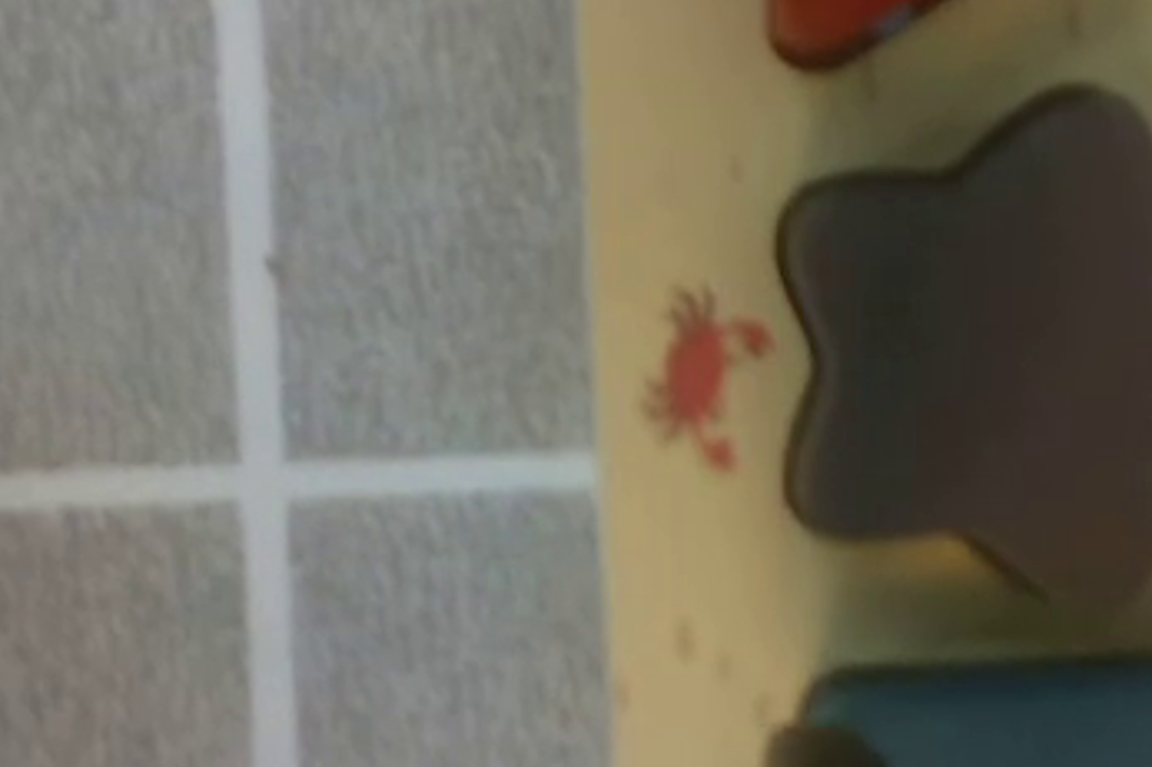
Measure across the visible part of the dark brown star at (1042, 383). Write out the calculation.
Physical size: about 3.5 cm
Opposite edges: (1034, 98), (1049, 599)
Size in pixels = sqrt((1049 - 1034)^2 + (599 - 98)^2) = 501 px
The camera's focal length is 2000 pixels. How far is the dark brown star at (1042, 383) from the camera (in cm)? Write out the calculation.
Distance = focal length * physical size / size in pixels = 2000 * 3.5 / 501 = 14.0 cm
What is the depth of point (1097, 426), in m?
0.140
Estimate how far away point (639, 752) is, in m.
0.148
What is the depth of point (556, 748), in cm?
15.0
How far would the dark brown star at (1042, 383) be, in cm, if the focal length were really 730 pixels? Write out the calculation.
Distance = focal length * physical size / size in pixels = 730 * 3.5 / 501 = 5.1 cm
